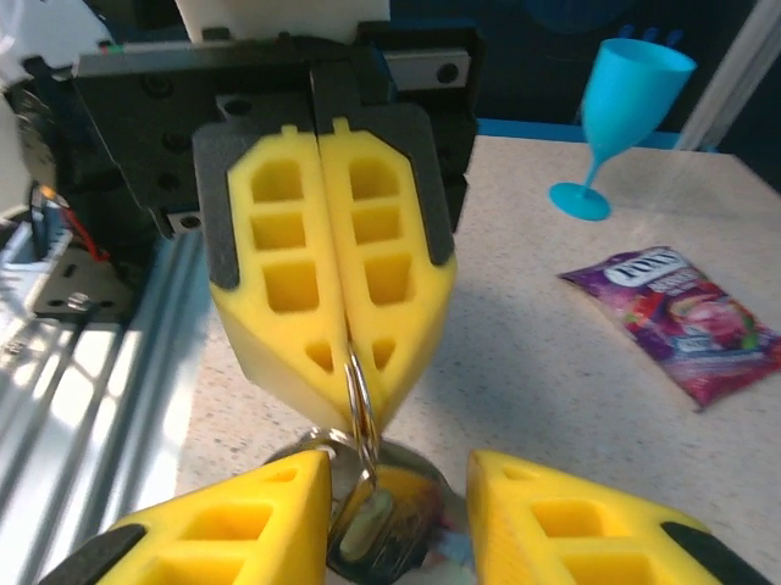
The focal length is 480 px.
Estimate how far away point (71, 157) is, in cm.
31.3
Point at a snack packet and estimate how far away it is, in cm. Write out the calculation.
Position in the image: (709, 341)
Opposite edges: (616, 256), (752, 383)
Apparent size = √((752 − 616)² + (383 − 256)²) = 186 px
True size ≈ 15.4 cm
Distance = focal length × true size ÷ apparent size = 480 × 15.4 ÷ 186 = 39.7 cm
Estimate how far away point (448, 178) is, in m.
0.16
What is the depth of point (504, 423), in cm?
33.8
